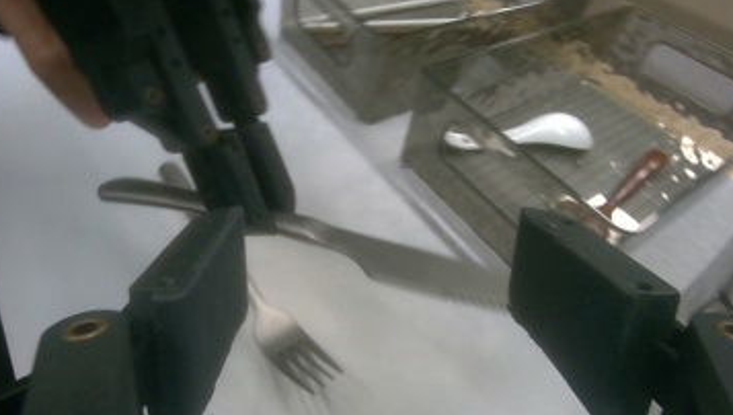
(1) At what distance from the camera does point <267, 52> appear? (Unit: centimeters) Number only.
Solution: 17.3
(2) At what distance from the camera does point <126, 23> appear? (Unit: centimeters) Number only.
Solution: 11.8
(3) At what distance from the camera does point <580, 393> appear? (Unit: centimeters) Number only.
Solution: 8.1
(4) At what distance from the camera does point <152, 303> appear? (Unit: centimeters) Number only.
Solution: 6.3
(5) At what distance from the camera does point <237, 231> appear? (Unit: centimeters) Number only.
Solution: 8.8
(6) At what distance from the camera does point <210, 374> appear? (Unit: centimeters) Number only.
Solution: 7.4
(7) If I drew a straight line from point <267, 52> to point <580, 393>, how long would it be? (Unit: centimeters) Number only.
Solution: 15.2
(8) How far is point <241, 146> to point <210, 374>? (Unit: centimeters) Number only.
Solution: 9.8
